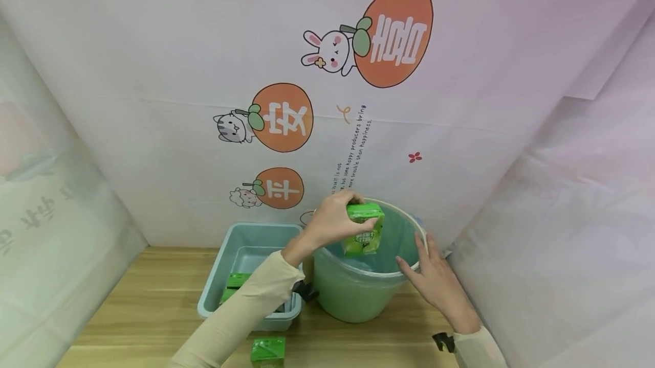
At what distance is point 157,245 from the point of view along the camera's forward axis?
2.595 ft

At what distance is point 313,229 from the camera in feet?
1.226

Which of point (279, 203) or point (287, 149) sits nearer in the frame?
point (287, 149)

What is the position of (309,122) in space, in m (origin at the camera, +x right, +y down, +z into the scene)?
(-0.024, -0.138, 0.492)

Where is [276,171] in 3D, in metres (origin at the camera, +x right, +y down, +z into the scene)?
(-0.109, -0.031, 0.588)

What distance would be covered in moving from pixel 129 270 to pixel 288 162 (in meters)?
0.590

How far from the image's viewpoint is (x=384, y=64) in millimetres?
430

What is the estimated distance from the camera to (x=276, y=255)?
0.378m

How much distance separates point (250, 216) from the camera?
0.699 m

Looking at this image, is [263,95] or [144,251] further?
[144,251]

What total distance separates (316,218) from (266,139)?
9.29 inches

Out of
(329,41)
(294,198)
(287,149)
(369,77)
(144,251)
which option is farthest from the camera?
(144,251)

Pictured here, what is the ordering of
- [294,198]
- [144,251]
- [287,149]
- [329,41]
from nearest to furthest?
[329,41] < [287,149] < [294,198] < [144,251]

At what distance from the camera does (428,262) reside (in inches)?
18.61

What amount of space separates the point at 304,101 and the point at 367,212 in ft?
0.857

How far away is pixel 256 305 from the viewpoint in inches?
13.41

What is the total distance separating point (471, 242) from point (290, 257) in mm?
661

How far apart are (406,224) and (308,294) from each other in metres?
0.348

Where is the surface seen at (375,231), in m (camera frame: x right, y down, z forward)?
(0.097, 0.097, 0.436)

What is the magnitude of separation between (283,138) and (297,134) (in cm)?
3.2

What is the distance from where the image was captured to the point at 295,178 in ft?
1.970

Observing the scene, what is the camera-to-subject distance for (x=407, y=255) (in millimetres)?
619

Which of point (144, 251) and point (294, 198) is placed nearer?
point (294, 198)
